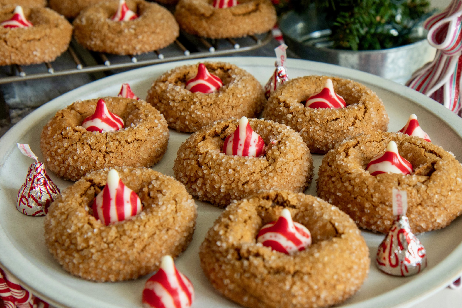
1. the gingerbread cookie near (123,236) broader than 40 mm
yes
2. the red and white striped kiss near (115,201), width
Answer in mm.
~20 mm
3. At what distance from the camera does the red and white striped kiss near (115,201) appear (mm)?
~262 mm
